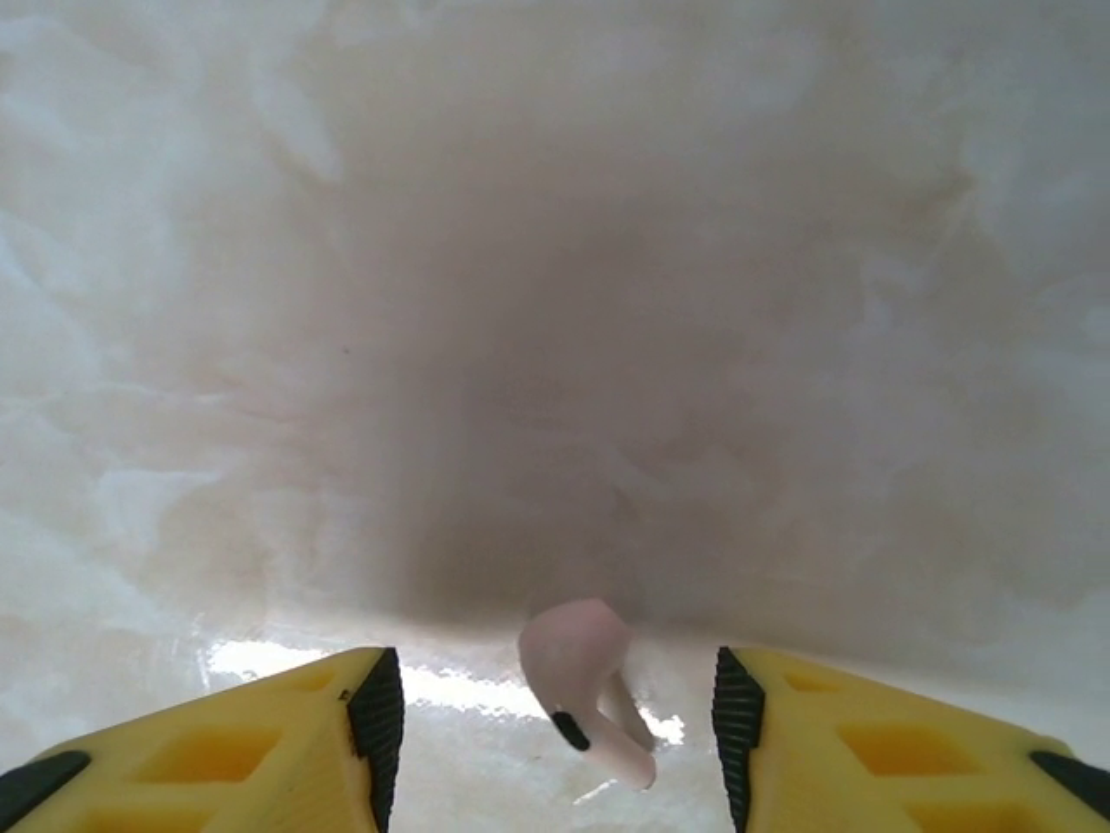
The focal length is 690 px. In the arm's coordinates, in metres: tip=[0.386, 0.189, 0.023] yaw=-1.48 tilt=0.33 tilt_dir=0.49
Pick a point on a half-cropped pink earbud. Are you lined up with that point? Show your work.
Half-cropped pink earbud: at (573, 646)
Where the gripper would land: (569, 641)
Gap right in the image: about 0.000 m
Gap up in the image: about -0.001 m
Image right, in the arm's axes = (cos(yaw), sin(yaw)) = (cos(-1.48), sin(-1.48)) = (0.091, -0.996)
Image up, in the arm's axes = (-sin(yaw), cos(yaw)) = (0.996, 0.091)
Move = gap right * image right + gap up * image up = 0.000 * (0.091, -0.996) + (-0.001) * (0.996, 0.091) = (-0.001, 0.000) m
Goal = tip + move = (0.386, 0.189) + (-0.001, 0.000) = (0.385, 0.189) m
Length of the move = sqrt((-0.001)^2 + 0.000^2) = 0.001 m
Lined up (within 0.02 m)? 0.001 < 0.02, so yes
